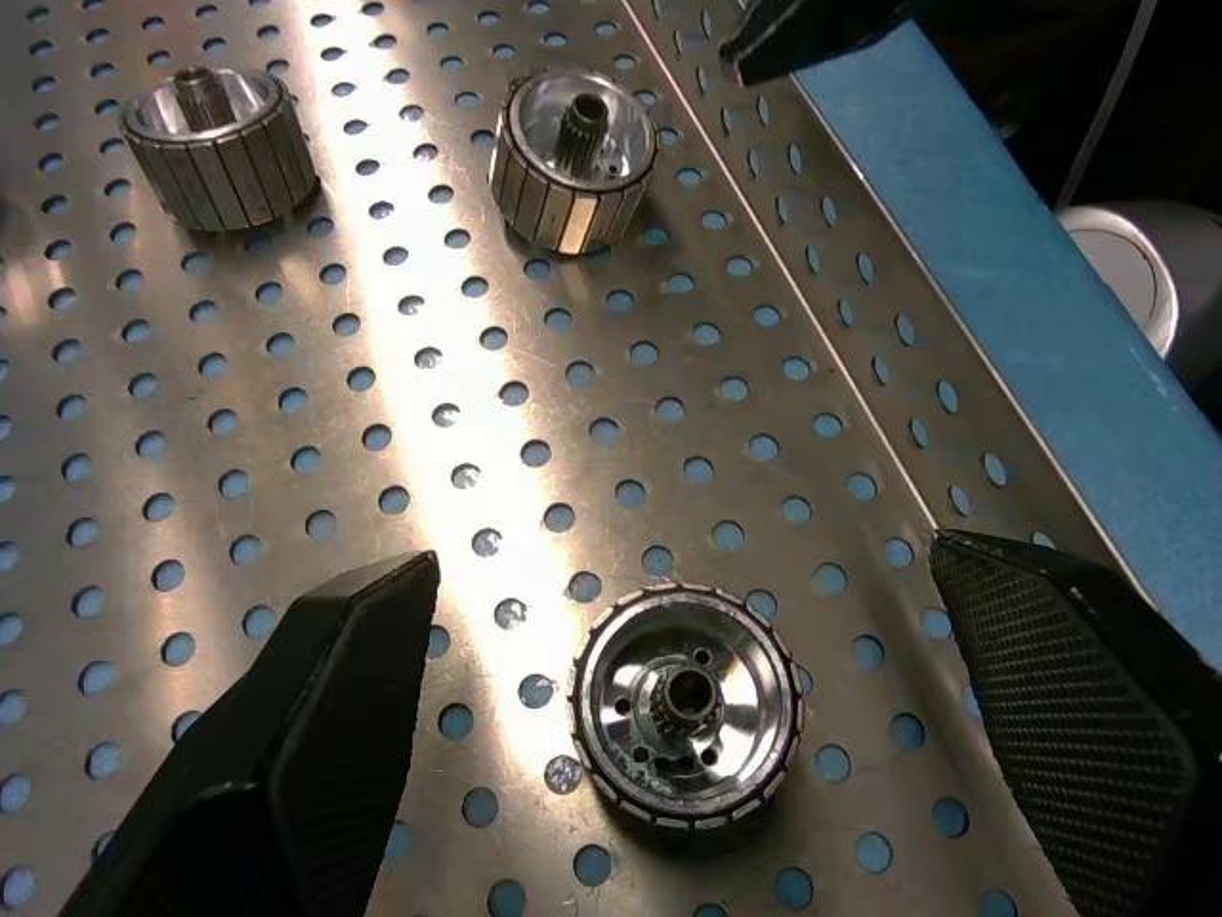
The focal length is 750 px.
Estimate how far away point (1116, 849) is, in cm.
6.6
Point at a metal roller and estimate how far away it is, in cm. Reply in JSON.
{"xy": [214, 134], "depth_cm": 15.4}
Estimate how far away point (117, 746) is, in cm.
12.4
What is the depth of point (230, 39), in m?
0.20
